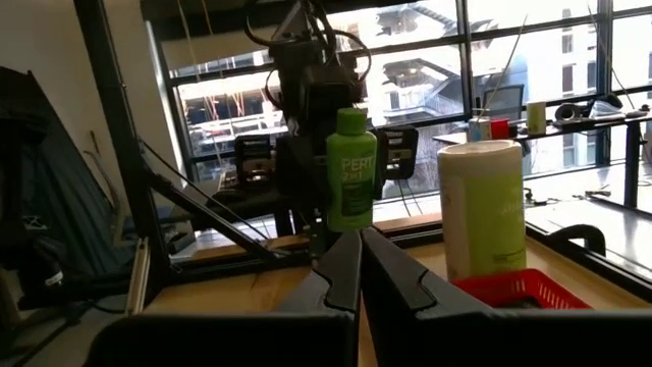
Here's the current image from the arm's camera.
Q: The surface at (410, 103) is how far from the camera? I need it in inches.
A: 132.1
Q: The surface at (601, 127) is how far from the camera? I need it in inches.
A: 90.3
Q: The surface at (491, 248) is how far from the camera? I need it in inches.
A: 16.5
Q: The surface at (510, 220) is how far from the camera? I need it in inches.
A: 16.2
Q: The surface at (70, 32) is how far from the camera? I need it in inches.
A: 111.5
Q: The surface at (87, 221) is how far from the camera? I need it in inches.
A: 95.9
